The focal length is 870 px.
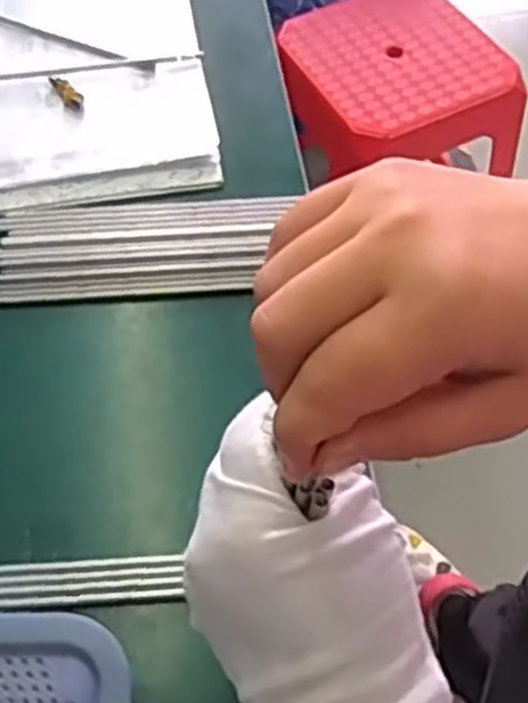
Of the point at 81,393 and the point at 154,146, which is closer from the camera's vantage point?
the point at 81,393

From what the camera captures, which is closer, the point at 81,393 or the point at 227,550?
the point at 227,550

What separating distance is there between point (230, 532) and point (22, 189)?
0.452 metres

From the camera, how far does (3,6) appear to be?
2.433ft

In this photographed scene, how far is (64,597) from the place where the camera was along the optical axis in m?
0.493

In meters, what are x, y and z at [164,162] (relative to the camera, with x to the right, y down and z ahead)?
(-0.076, -0.145, 0.654)

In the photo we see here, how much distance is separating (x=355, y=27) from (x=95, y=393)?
78.4 cm

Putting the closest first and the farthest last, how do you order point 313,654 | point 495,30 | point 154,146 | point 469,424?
point 469,424 → point 313,654 → point 154,146 → point 495,30

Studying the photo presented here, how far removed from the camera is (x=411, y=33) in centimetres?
116.6

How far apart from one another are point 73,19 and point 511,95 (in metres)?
0.610

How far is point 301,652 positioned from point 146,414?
0.327 m

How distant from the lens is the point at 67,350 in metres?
0.587

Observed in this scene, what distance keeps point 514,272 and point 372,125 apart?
0.908m

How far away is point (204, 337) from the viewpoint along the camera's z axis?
592mm

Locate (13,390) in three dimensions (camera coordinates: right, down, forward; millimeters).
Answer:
(-169, 26, 574)

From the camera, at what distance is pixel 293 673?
0.883 feet

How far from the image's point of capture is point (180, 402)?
1.910 ft

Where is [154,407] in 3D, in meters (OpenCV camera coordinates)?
(-0.074, 0.037, 0.580)

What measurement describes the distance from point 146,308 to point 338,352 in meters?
0.388

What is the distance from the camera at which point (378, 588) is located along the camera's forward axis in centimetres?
27.4

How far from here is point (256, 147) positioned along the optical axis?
26.66 inches

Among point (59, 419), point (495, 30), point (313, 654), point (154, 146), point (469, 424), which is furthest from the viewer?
point (495, 30)

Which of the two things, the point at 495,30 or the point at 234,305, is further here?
the point at 495,30
